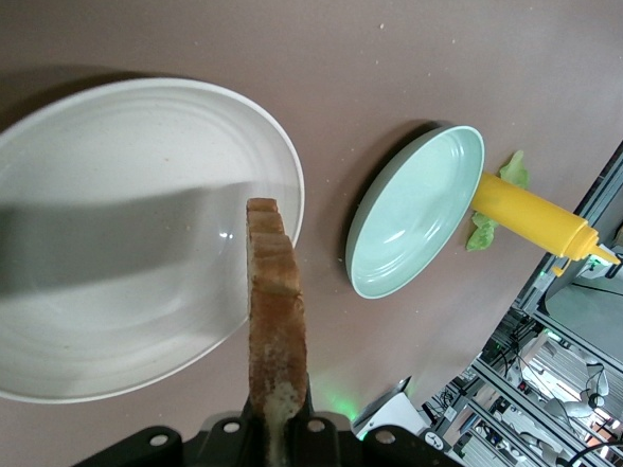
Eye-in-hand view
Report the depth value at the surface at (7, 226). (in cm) Estimated at 17.7 centimeters.
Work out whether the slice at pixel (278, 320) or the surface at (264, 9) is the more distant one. the surface at (264, 9)
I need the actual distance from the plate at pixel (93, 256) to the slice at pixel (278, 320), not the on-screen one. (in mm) It comes to 141 millimeters.
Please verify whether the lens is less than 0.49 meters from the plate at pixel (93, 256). Yes
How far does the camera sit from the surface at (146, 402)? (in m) I'd estimate 0.325 meters.
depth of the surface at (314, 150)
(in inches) Depth: 11.8 inches.
